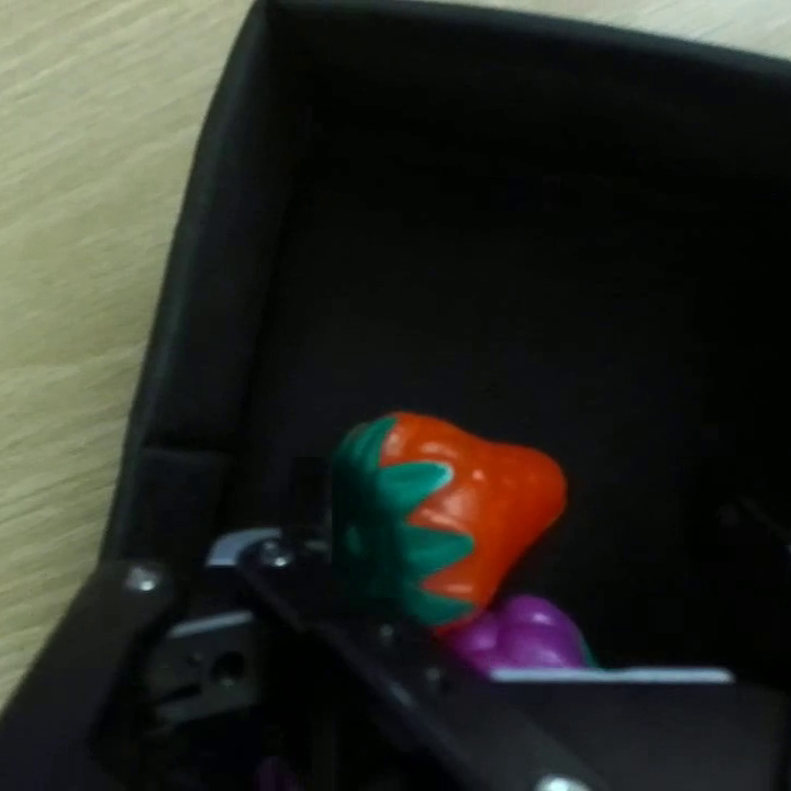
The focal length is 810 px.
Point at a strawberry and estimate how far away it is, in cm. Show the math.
Position in the image: (470, 505)
Endpoints: (332, 491), (525, 553)
Size in the image = sqrt((525 - 332)^2 + (553 - 491)^2) = 203 px
Actual size: about 3.8 cm
Distance from the camera = focal length * actual size / size in the image = 810 * 3.8 / 203 = 15.2 cm
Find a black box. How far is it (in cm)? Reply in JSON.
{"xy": [192, 274], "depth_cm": 13.4}
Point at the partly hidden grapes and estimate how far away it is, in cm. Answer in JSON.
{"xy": [526, 637], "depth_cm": 14.2}
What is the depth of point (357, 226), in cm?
19.2
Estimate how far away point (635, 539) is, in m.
0.19
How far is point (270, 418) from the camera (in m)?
0.19
